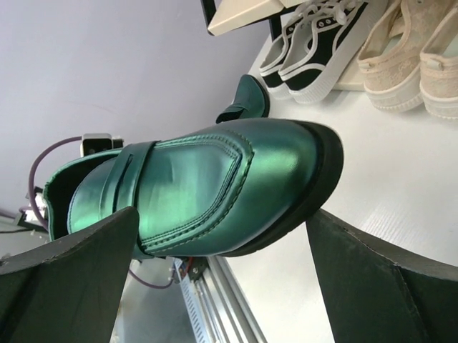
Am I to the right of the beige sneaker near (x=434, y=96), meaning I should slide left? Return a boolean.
false
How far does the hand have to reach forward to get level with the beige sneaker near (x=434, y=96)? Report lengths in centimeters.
~17.2 centimeters
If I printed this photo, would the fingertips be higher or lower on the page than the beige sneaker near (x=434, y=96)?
lower
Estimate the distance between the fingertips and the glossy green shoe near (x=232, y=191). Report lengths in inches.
~0.6 inches
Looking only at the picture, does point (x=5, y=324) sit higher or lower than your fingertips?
lower
